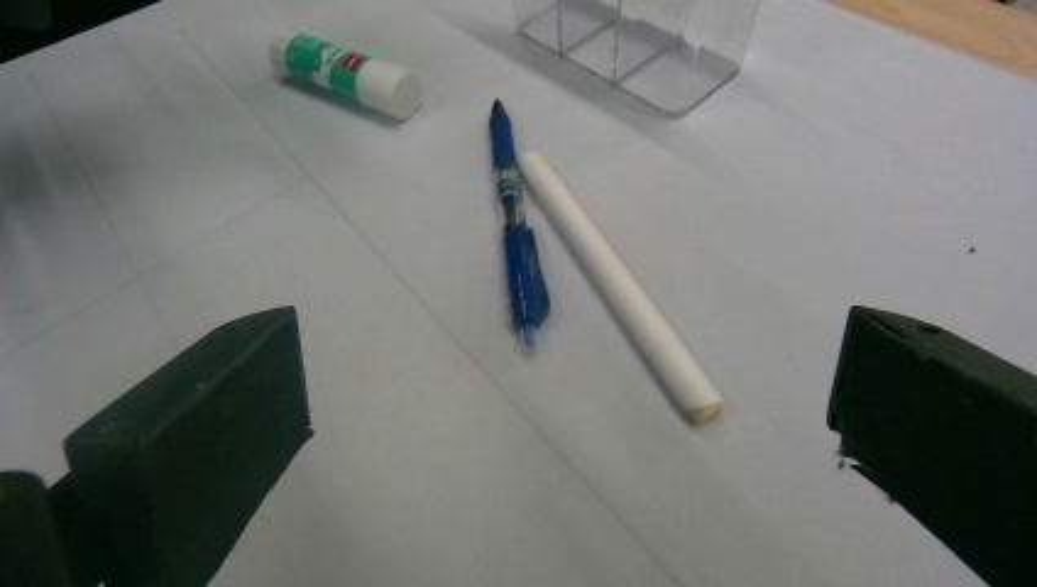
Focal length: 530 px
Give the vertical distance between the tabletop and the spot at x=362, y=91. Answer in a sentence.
It's 0.017 metres up.
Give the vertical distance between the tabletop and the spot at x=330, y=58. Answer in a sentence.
It's 0.024 metres up.
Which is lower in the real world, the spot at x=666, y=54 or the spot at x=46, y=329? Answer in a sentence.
It's the spot at x=46, y=329.
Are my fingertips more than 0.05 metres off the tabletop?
Yes
